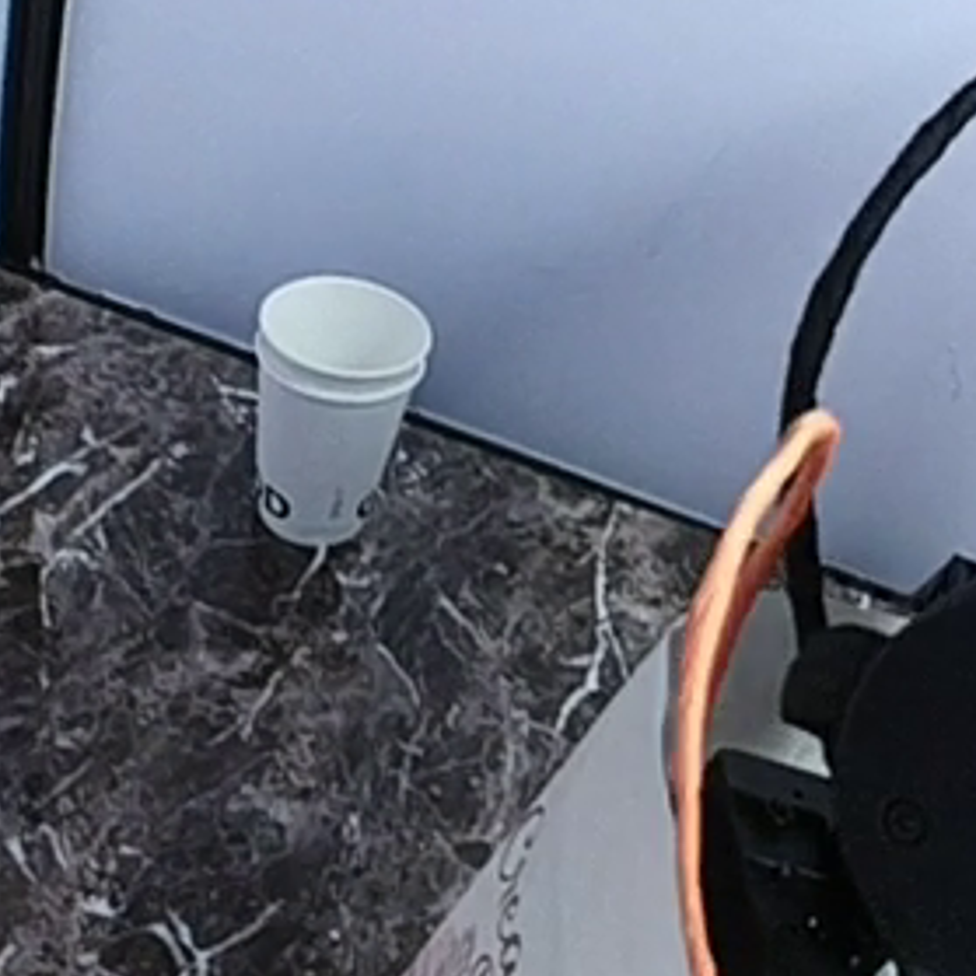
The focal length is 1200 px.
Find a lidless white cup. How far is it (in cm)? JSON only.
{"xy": [344, 344], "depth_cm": 57.8}
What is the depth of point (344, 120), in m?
0.718
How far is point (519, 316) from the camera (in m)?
0.780
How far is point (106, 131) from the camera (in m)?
0.746
